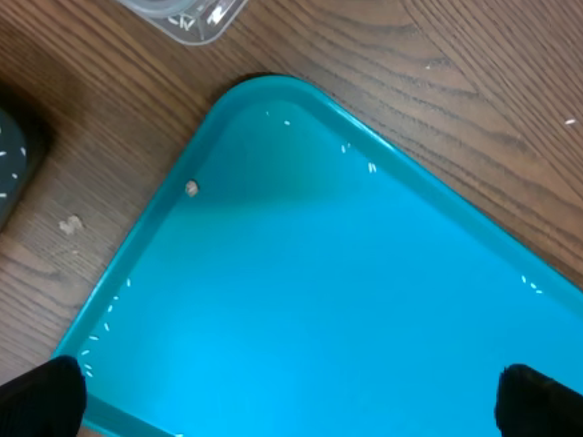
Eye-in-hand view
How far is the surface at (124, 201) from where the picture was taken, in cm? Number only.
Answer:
29.5
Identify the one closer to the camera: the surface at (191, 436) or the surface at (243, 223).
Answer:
surface at (243, 223)
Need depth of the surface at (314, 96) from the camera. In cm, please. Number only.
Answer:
26.7
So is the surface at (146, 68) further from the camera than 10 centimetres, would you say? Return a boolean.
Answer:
true
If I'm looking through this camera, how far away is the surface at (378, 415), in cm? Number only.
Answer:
35.8
